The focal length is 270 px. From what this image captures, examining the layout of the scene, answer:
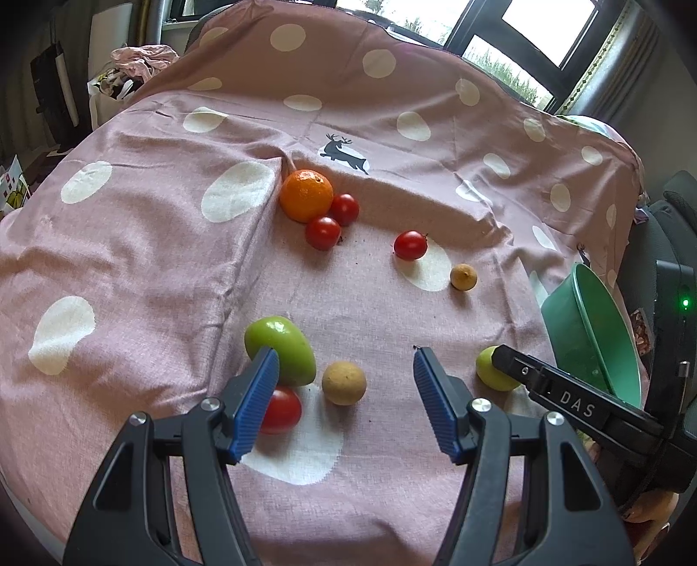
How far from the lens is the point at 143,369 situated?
9.8cm

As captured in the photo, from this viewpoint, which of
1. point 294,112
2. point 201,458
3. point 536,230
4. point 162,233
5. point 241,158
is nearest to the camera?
point 201,458

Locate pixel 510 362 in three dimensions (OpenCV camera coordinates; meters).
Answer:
(0.111, 0.054, 0.155)

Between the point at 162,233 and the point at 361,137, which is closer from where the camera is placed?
the point at 162,233

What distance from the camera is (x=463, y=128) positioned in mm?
425

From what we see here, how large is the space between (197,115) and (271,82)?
18.8 centimetres

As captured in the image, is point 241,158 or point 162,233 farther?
point 241,158

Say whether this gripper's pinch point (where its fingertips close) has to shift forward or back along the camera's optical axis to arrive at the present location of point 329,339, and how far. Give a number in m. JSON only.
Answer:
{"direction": "forward", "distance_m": 0.045}

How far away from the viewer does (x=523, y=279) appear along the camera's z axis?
0.800 feet

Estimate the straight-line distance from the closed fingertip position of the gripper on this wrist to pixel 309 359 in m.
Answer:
0.024

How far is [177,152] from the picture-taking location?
0.214m

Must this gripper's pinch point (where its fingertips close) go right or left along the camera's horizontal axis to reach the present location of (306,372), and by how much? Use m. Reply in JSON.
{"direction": "left", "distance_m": 0.022}

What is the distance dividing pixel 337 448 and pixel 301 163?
23.2 cm

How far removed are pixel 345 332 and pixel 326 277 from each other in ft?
0.152

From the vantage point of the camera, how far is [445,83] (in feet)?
1.321

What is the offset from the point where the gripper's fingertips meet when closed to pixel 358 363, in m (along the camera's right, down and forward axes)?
(0.006, 0.017, 0.041)

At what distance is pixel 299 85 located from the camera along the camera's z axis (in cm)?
38.3

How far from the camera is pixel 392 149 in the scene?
36.4cm

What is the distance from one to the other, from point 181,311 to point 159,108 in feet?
1.178

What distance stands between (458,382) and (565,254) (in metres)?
0.542

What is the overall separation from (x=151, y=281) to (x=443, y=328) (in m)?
0.226

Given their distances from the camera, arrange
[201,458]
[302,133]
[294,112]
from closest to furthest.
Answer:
[201,458] → [302,133] → [294,112]

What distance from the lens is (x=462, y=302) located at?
0.235 metres

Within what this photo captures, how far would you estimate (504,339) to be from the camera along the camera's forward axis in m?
0.214

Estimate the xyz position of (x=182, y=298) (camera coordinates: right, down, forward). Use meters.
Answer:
(-0.098, 0.008, 0.135)

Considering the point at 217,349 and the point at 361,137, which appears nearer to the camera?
the point at 217,349

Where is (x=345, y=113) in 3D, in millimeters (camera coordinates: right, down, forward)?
(-6, -286, 380)
